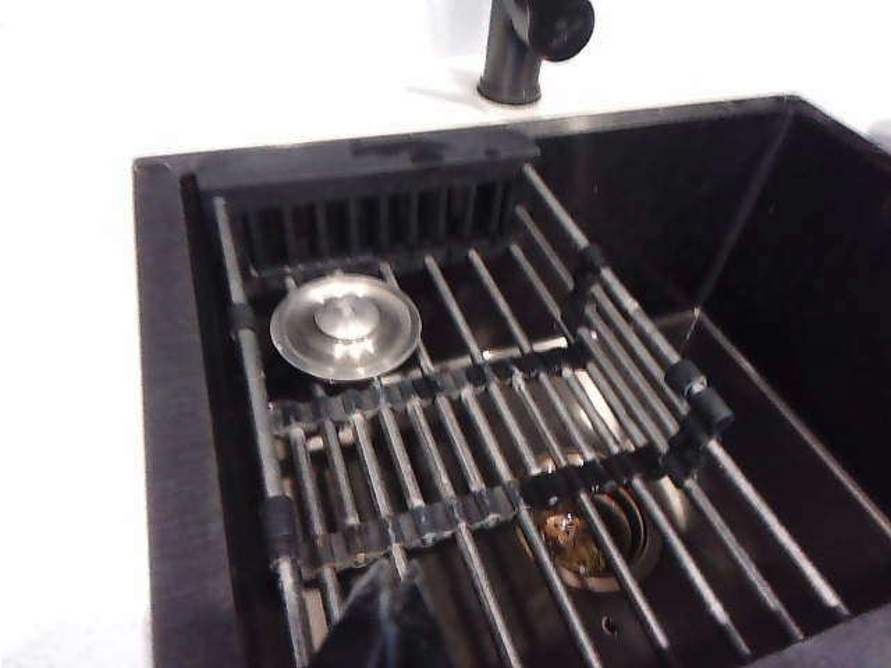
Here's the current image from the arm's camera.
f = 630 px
**Left or right of the claw is the round steel cover at [341, 327]?**
Left

**Checking: how far is the round steel cover at [341, 327] from my camera right now?**
14.2 inches

